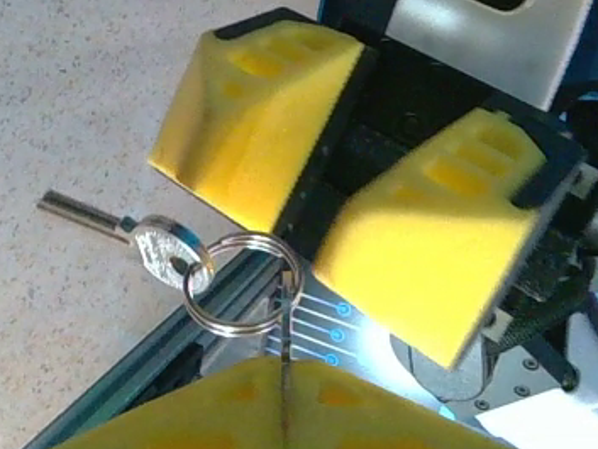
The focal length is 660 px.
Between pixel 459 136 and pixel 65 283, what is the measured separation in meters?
0.290

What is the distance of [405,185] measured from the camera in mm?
118

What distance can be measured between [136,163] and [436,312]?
12.35 inches

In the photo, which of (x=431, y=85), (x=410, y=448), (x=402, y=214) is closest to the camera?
(x=410, y=448)

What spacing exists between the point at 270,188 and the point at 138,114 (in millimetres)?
254

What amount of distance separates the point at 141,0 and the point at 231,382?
1.023 ft

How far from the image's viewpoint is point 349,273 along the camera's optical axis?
114 mm

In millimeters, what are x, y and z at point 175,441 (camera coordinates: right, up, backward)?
(-13, -23, -72)

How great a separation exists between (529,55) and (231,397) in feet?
0.465

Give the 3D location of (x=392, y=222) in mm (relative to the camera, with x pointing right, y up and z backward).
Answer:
(15, 1, -112)

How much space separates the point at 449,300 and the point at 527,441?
224mm

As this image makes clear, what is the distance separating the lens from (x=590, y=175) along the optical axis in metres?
0.178

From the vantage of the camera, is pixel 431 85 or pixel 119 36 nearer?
pixel 431 85

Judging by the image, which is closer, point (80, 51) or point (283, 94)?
point (283, 94)

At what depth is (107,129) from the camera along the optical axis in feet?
1.182

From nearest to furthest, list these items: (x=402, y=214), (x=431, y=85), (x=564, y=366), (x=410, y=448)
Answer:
(x=410, y=448)
(x=402, y=214)
(x=431, y=85)
(x=564, y=366)

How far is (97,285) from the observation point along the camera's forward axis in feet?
1.337

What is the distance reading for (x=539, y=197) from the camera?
0.414 ft

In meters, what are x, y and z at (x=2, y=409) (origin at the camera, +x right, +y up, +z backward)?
(-0.158, -0.097, -0.354)

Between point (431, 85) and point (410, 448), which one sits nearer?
point (410, 448)

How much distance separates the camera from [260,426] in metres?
0.073

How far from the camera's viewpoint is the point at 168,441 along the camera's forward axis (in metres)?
0.072

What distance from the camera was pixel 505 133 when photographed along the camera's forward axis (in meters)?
0.147
